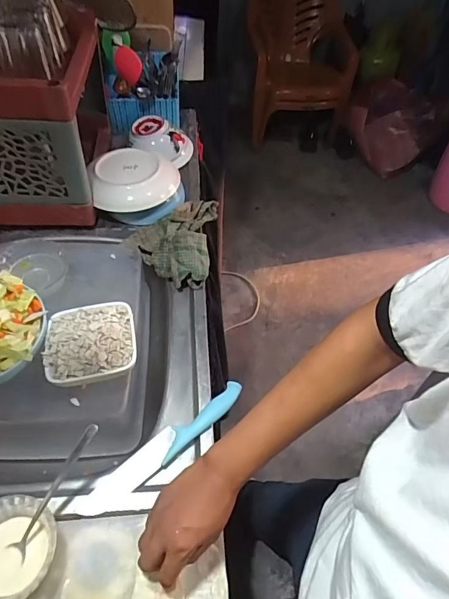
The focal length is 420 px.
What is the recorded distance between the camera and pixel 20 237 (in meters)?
0.835

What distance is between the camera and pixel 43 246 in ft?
2.360

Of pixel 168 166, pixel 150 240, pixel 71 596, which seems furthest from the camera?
pixel 168 166

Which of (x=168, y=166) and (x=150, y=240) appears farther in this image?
(x=168, y=166)

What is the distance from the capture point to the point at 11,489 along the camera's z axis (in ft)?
1.775

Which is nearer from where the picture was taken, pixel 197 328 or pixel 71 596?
pixel 71 596

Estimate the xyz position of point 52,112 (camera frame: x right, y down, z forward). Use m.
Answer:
(-0.266, -0.289, 0.649)

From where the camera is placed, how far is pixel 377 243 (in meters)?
2.127

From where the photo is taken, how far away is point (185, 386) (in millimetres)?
645

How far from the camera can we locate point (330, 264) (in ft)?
6.680

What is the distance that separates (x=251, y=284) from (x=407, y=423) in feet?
5.093

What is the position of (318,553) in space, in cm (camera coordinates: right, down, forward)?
(10.7, 28.8, 47.5)

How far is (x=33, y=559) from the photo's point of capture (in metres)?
0.477

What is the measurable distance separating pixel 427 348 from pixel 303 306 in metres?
1.505

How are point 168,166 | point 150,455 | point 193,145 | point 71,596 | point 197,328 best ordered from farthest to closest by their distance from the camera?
1. point 193,145
2. point 168,166
3. point 197,328
4. point 150,455
5. point 71,596

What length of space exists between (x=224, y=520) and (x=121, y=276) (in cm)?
44.5

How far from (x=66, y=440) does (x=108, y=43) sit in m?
0.823

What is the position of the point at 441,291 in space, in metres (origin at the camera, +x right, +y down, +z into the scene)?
(0.177, -0.007, 0.339)

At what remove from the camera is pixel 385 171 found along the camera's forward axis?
2.568 meters

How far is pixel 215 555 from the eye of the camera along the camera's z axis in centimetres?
50.2

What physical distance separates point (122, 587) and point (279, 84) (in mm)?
2602

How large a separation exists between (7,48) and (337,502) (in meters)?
0.811

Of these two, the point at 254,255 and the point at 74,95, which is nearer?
the point at 74,95
